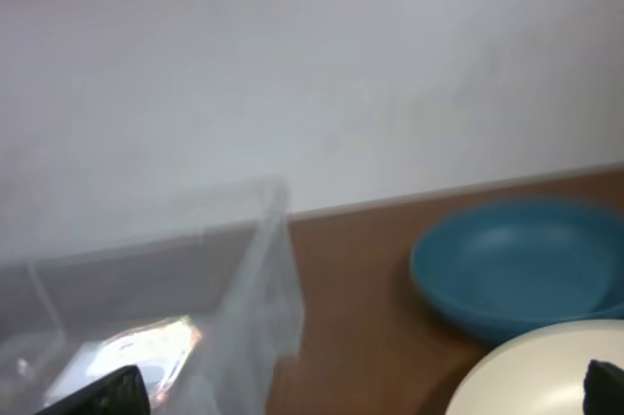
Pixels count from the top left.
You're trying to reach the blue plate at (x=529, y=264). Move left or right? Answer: right
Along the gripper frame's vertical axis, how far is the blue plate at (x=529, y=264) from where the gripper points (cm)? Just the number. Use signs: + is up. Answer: -14.1
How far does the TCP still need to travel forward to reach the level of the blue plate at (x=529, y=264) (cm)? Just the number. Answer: 31.1
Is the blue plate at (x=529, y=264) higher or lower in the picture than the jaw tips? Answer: higher
